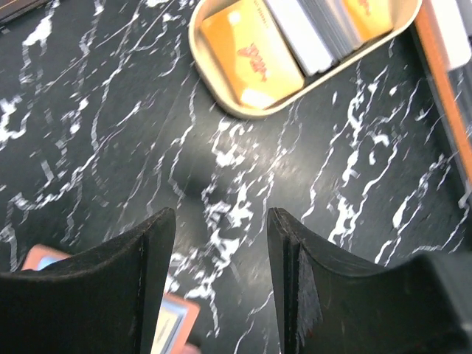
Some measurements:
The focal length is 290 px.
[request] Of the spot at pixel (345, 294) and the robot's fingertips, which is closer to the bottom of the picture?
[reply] the spot at pixel (345, 294)
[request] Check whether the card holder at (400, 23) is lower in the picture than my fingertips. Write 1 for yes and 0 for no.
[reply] 0
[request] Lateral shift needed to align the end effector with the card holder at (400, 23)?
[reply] right: 0.148 meters
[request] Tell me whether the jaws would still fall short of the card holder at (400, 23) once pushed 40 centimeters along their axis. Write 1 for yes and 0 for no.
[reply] 0
